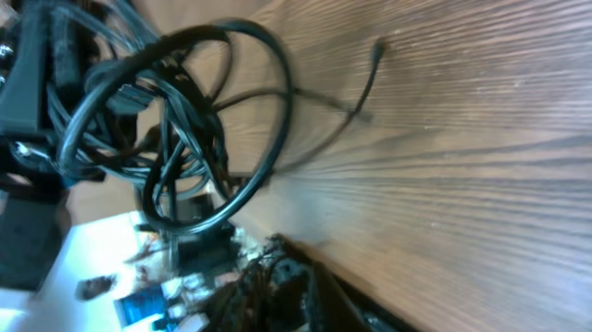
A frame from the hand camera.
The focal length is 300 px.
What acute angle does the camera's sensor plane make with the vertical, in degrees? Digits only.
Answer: 30
